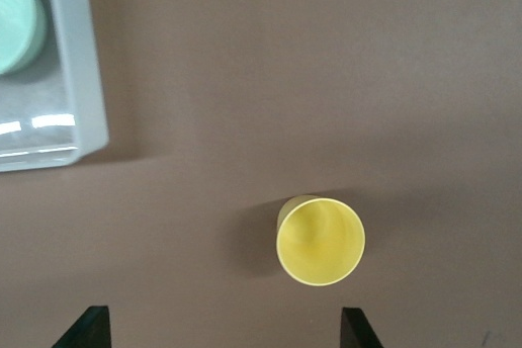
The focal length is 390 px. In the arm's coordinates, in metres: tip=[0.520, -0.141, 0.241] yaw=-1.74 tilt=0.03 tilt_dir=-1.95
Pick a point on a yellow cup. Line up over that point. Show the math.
Yellow cup: pixel (322, 238)
Spot straight below the gripper: (232, 219)
Gap right in the picture ≈ 0.090 m
Gap up in the picture ≈ -0.019 m
Picture right, in the arm's axes = (cos(yaw), sin(yaw)) = (cos(-1.74), sin(-1.74)) = (-0.168, -0.986)
Picture up, in the arm's axes = (-sin(yaw), cos(yaw)) = (0.986, -0.168)
Move = gap right × picture right + gap up × picture up = 0.090 × (-0.168, -0.986) + (-0.019) × (0.986, -0.168) = (-0.034, -0.086) m
New position = tip + move = (0.520, -0.141) + (-0.034, -0.086) = (0.486, -0.227) m
Length of the move = √((-0.034)² + (-0.086)²) = 0.092 m
Lined up already (within 0.02 m)? 0.092 ≥ 0.02, so no
